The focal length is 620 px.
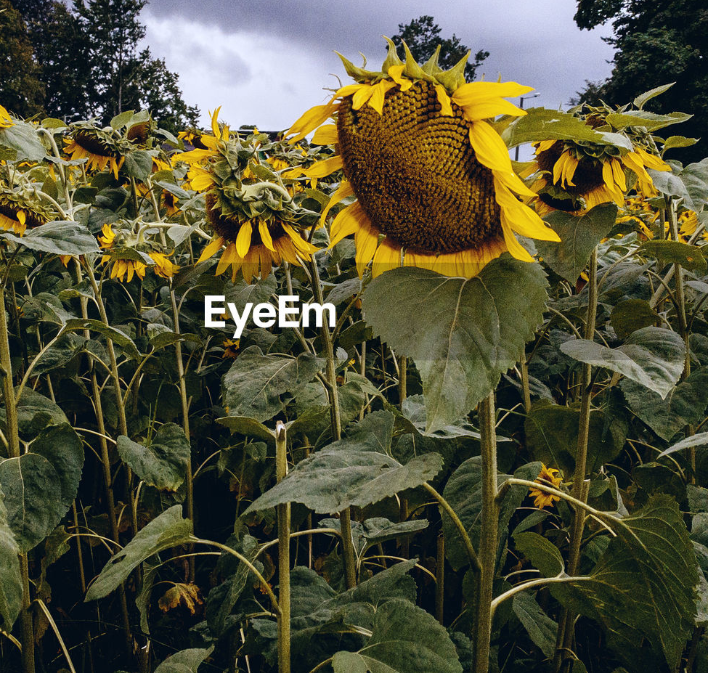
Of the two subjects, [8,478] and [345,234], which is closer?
[345,234]

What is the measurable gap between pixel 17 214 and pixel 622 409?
6.30ft

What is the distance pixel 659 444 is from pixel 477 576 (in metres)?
0.99

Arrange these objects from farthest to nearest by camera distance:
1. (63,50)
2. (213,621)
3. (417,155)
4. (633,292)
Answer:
(63,50) > (633,292) > (213,621) > (417,155)

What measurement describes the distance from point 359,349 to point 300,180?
0.75 metres

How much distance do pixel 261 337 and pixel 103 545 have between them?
3.81 feet

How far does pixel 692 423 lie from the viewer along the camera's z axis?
4.50ft

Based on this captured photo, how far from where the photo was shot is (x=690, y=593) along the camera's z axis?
878 mm

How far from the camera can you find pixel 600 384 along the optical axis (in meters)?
1.46

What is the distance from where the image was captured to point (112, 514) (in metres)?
1.85

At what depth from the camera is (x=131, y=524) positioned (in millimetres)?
2170

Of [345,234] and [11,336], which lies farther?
[11,336]

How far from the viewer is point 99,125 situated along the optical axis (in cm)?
275

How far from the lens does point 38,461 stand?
132 cm

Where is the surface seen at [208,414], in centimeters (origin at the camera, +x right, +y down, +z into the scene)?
(-57, 30, 240)

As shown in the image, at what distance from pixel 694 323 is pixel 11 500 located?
73.7 inches

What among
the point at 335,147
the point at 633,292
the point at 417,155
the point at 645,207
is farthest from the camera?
the point at 645,207

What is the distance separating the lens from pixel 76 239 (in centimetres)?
140

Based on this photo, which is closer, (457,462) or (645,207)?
(457,462)

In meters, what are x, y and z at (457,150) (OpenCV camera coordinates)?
(0.14, -0.25, 0.83)

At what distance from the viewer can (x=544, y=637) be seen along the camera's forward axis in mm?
1322

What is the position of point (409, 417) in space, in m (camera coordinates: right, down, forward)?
(0.11, 0.17, 1.32)

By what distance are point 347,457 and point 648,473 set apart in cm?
80
